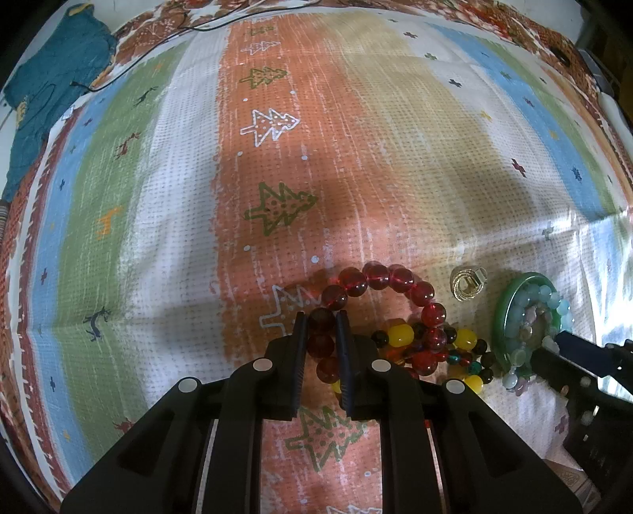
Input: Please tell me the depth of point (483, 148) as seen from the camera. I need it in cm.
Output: ~14.5 centimetres
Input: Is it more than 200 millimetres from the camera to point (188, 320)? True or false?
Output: False
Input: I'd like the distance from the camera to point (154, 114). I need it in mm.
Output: ~162 millimetres
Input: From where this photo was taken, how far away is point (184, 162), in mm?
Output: ~145 millimetres
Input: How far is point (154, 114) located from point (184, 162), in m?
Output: ~0.096 metres
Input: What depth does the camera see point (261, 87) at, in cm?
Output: ~16.2 centimetres
